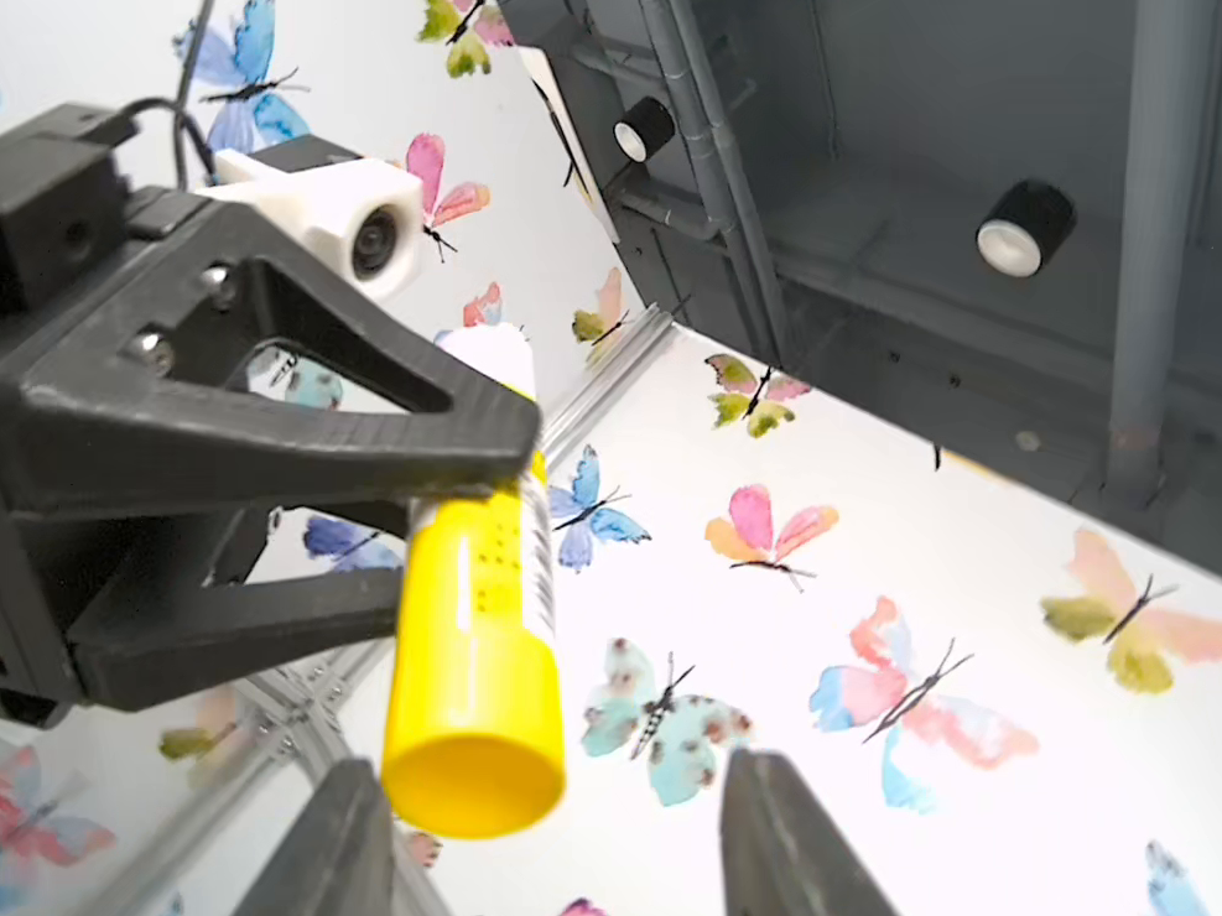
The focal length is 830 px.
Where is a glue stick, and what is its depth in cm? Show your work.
Position in the image: (478, 709)
Edges: (397, 650), (554, 644)
Apparent size = sqrt((554 - 397)^2 + (650 - 644)^2) = 157 px
True size: about 2.1 cm
Depth = focal length * true size / apparent size = 830 * 2.1 / 157 = 11.1 cm
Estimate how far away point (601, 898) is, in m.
0.622
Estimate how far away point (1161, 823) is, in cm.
52.6
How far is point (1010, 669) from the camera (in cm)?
61.4
